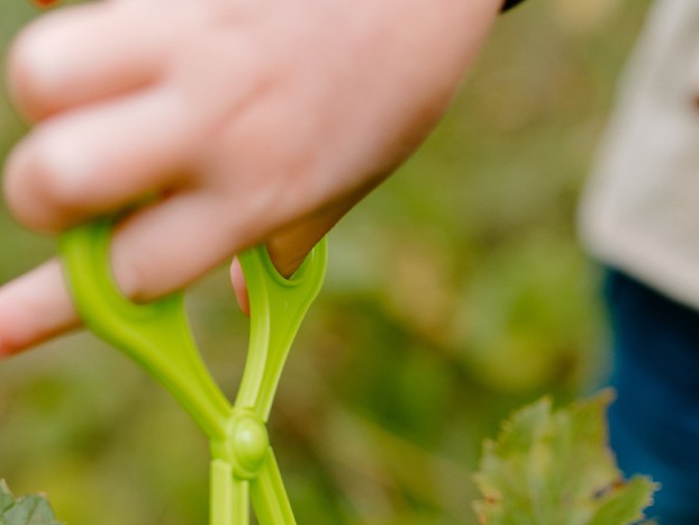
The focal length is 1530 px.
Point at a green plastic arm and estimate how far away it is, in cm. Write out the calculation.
Location: (142, 327)
Edges: (63, 235), (225, 431)
Size in the image = √((225 - 63)² + (431 - 235)²) = 254 px
Physical size ≈ 4.7 cm
Depth = focal length × physical size / size in the image = 1530 × 4.7 / 254 = 28.3 cm
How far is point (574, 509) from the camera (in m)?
0.390
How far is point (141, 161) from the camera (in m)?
0.274
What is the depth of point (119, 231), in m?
0.282
